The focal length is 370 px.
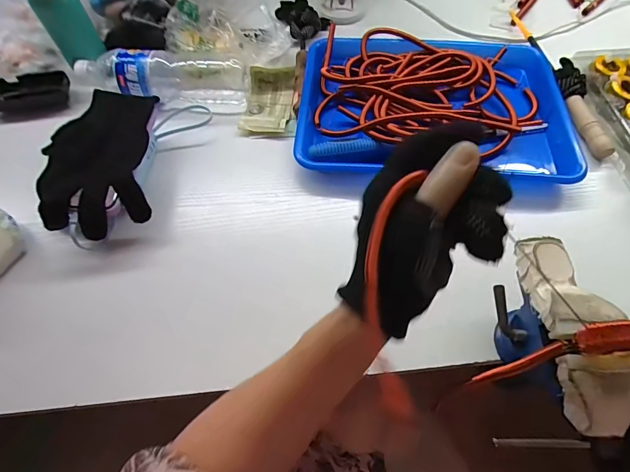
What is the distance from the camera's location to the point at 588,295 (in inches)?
11.05

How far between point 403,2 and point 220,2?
307 mm

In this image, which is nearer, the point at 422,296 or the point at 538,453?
the point at 422,296

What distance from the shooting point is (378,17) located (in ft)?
2.045

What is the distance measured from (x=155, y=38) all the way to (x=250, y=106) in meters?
0.165

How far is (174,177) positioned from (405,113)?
0.305 metres

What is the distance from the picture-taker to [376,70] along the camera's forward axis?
52.6cm

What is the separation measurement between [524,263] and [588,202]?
0.196 m

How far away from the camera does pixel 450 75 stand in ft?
1.701

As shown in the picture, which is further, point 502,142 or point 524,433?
point 524,433

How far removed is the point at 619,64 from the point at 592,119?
0.109m

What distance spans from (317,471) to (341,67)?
517 millimetres

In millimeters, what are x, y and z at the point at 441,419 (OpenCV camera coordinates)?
(268, 388, 788)

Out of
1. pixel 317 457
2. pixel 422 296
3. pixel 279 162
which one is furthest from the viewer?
pixel 279 162

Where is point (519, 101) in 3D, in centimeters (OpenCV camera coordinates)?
(28.1, -18.6, 51.3)

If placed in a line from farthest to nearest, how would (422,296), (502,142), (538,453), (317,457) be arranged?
(538,453)
(502,142)
(317,457)
(422,296)

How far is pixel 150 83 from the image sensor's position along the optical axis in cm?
49.3

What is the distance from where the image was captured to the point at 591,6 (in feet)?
2.026

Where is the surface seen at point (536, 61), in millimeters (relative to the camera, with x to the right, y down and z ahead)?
(308, -243, 519)

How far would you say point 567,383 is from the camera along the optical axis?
0.255 metres

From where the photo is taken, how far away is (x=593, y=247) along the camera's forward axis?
44.6cm

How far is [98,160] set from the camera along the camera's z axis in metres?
0.396

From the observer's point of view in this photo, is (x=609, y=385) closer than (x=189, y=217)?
Yes
